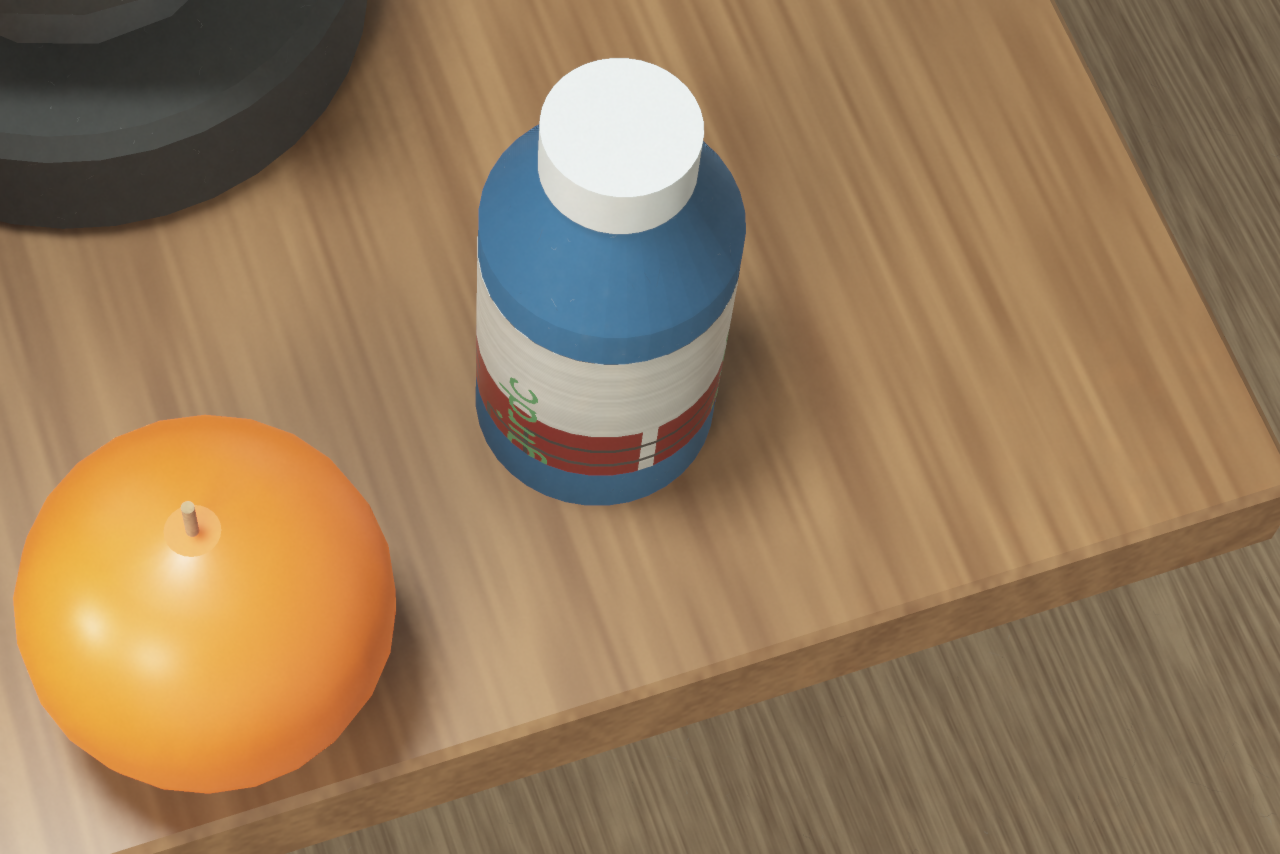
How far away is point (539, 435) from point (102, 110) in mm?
117

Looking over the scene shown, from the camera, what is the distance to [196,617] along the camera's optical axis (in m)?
0.50

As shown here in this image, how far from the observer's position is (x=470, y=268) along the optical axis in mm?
611

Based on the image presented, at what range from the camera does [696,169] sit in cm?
50.6

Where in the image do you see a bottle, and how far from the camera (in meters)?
[605,287], 0.514 meters

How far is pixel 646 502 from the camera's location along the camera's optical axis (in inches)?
23.15

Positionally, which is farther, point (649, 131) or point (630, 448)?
point (630, 448)

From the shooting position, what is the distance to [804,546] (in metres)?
0.59

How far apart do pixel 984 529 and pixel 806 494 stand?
0.04 metres

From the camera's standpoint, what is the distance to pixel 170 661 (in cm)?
50.0

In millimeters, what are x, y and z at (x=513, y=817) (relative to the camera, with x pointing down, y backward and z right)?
(200, -1416, -65)

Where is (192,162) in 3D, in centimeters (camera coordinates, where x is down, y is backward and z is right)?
(-5.7, -59.5, -9.7)

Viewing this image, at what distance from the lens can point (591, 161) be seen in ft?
1.64

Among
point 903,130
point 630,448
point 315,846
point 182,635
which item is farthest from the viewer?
point 315,846

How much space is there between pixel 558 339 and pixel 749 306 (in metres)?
0.10

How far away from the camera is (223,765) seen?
0.51 m

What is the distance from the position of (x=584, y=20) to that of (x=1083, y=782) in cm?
88.3

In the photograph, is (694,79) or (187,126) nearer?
(187,126)
